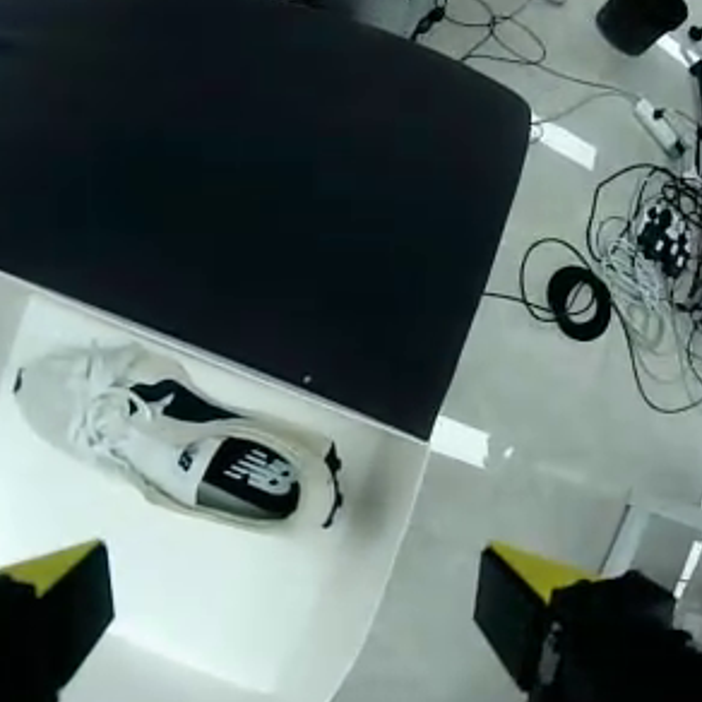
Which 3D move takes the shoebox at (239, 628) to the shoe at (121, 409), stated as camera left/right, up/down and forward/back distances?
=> Left by 80 mm, up by 215 mm and back by 70 mm
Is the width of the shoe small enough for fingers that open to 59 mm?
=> No
